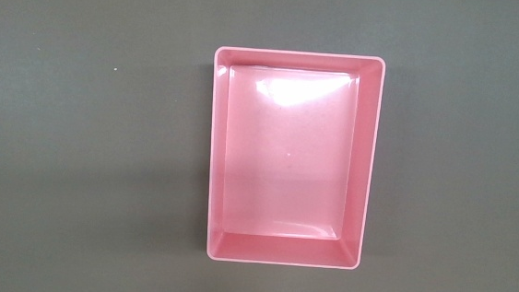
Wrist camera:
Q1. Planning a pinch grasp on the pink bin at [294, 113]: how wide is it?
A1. About 245mm.

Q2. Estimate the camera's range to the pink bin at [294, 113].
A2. About 609mm.

